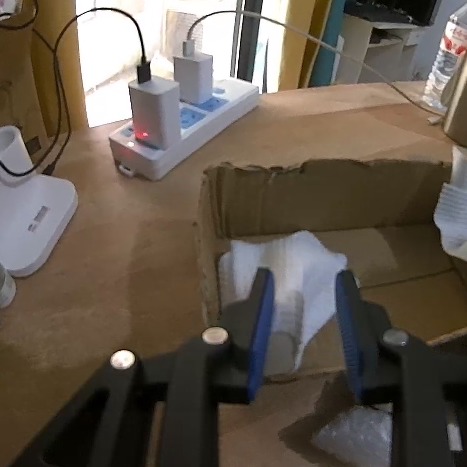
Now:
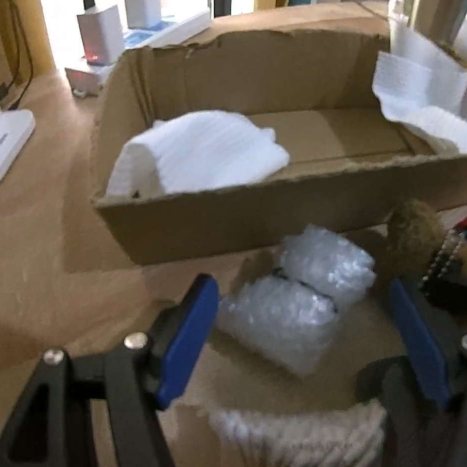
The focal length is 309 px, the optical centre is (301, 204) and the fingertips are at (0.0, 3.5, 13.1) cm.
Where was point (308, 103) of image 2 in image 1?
[371, 222]
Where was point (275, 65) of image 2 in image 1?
[349, 192]
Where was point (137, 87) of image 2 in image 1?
[214, 202]
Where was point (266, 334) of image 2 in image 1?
[361, 452]
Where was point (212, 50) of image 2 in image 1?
[294, 176]
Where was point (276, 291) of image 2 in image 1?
[368, 420]
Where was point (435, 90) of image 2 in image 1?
out of view
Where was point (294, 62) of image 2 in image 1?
[366, 187]
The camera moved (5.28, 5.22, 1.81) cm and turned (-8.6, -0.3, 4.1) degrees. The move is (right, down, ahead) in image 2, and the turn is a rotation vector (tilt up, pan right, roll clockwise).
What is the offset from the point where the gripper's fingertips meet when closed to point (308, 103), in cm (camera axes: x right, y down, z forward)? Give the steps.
Match in image 1: (371, 222)
Lens distortion: too large to triangulate
Estimated depth ≈ 23.4 cm
Right of the camera ≈ 0.6 cm
Down from the camera ≈ -8.0 cm
Offset = (right, down, depth) − fingertips = (0.6, -8.0, 23.4) − (0.0, 3.5, 13.1) = (0.6, -11.5, 10.3) cm
Between the fingers? no
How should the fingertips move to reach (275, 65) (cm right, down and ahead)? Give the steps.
Match in image 1: (349, 192)
Lens distortion: too large to triangulate
Estimated depth ≈ 20.1 cm
Right of the camera ≈ -1.8 cm
Down from the camera ≈ -9.7 cm
Offset = (right, down, depth) − fingertips = (-1.8, -9.7, 20.1) − (0.0, 3.5, 13.1) = (-1.8, -13.2, 7.0) cm
Between the fingers? no
